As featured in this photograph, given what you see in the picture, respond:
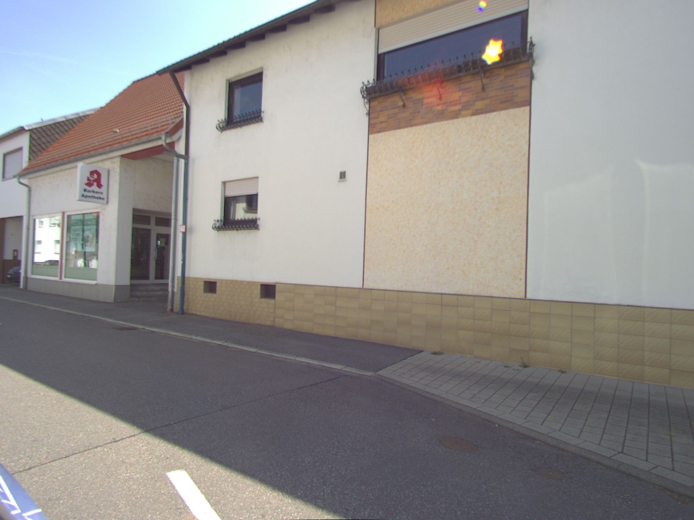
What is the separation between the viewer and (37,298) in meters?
16.8

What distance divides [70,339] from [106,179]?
8699 mm

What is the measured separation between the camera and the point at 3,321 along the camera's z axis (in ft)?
34.2

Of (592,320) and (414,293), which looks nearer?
(592,320)

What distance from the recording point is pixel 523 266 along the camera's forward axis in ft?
23.2

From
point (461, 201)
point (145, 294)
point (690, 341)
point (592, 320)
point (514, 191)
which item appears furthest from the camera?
point (145, 294)

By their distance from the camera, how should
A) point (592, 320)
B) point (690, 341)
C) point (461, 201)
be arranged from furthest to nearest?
point (461, 201)
point (592, 320)
point (690, 341)

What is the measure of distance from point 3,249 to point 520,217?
26.1 metres

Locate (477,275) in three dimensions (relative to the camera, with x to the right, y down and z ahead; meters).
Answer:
(2.26, 0.27, 7.54)

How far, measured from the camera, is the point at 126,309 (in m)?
13.8

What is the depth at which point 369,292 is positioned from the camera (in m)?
8.74

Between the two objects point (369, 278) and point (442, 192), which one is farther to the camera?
point (369, 278)

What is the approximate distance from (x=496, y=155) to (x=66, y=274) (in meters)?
17.2

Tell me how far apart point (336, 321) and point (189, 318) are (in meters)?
4.78

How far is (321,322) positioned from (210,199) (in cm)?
497

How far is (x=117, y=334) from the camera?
9.40 meters

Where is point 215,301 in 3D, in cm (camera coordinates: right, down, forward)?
(-354, 110, 1161)

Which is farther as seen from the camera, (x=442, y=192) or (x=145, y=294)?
(x=145, y=294)

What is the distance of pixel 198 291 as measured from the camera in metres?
12.1

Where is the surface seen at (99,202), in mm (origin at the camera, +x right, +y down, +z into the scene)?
(-8743, -1982, 15203)

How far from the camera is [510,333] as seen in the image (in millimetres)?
7118

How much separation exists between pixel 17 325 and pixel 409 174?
9.66m

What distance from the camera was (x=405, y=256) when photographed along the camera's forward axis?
8326 millimetres
